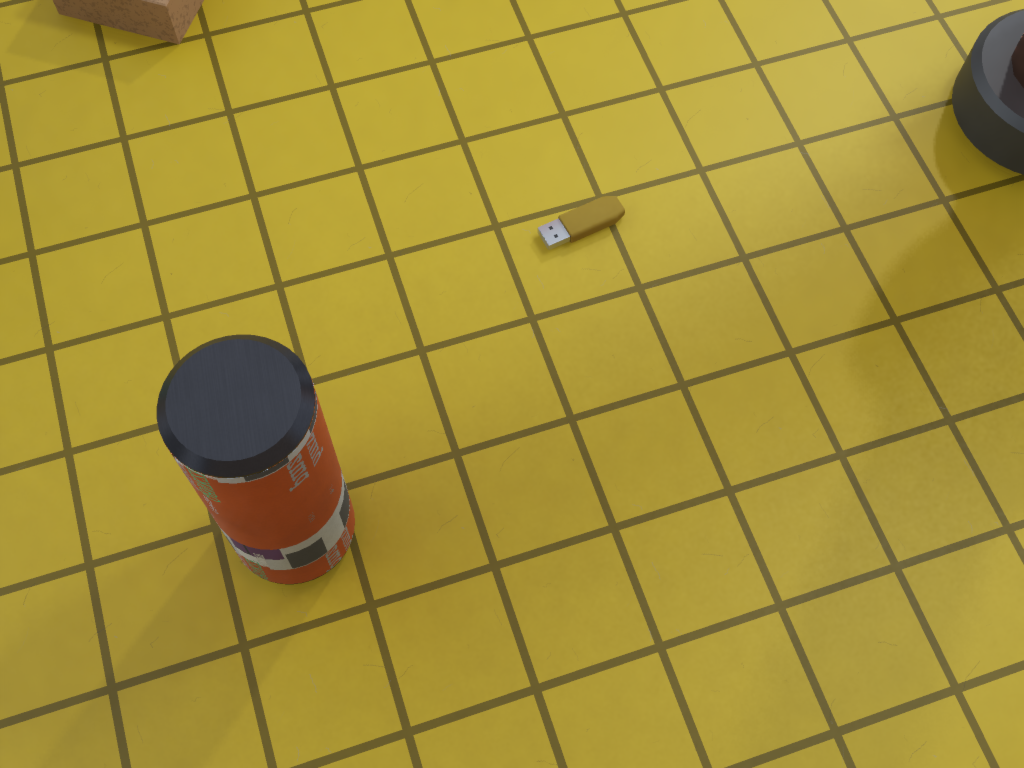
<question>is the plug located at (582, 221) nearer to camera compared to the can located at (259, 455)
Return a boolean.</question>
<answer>false</answer>
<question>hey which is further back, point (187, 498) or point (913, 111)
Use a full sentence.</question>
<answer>Between point (187, 498) and point (913, 111), the more distant from the lens is point (913, 111).</answer>
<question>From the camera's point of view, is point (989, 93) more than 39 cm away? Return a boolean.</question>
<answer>true</answer>
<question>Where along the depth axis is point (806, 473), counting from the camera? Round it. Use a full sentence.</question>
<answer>Point (806, 473) has a depth from the camera of 52 cm.</answer>
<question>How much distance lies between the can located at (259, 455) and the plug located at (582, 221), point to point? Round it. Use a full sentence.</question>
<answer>The distance from the can located at (259, 455) to the plug located at (582, 221) is 25 cm.</answer>
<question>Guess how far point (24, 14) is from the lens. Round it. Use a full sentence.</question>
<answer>The camera sees point (24, 14) at a depth of 63 cm.</answer>
